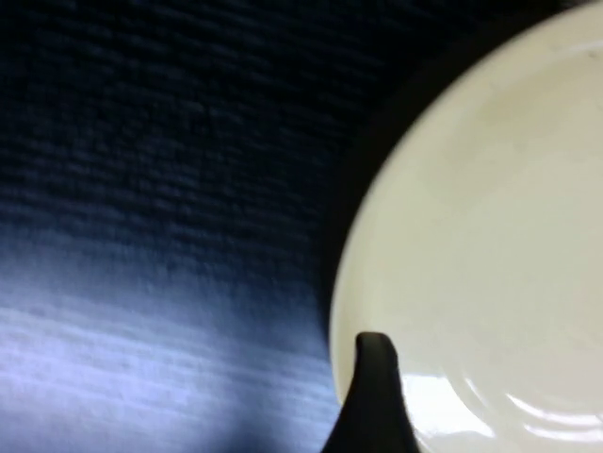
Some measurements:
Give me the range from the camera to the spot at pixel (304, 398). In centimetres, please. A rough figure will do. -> 20 cm
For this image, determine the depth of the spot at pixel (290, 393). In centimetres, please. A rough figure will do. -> 20 cm
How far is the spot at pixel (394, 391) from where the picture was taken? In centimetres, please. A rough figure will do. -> 9 cm
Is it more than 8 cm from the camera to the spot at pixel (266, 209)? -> yes
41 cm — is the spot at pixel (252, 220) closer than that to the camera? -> yes
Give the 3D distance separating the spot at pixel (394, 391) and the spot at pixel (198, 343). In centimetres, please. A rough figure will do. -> 11 cm
